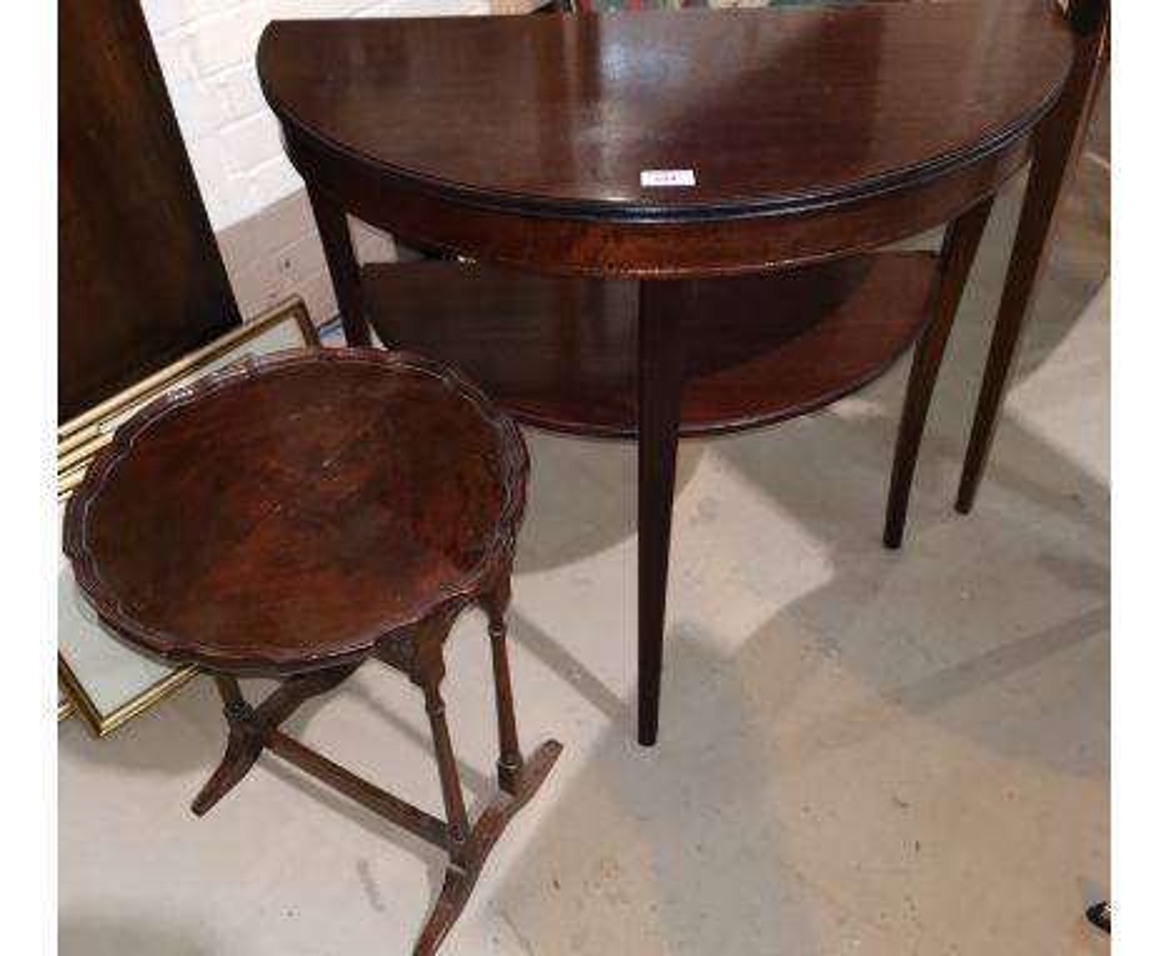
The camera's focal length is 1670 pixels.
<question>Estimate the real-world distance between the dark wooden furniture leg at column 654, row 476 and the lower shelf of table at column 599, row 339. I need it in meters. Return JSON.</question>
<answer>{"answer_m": 0.32}</answer>
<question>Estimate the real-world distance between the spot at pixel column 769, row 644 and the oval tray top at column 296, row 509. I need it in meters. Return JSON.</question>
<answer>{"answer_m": 0.86}</answer>
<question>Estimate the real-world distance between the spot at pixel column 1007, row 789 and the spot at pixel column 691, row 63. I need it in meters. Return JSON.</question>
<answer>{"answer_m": 1.03}</answer>
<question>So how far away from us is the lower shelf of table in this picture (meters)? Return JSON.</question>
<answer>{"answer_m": 2.22}</answer>
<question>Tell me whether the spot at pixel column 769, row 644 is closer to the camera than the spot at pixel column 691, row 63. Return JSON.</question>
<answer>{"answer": false}</answer>
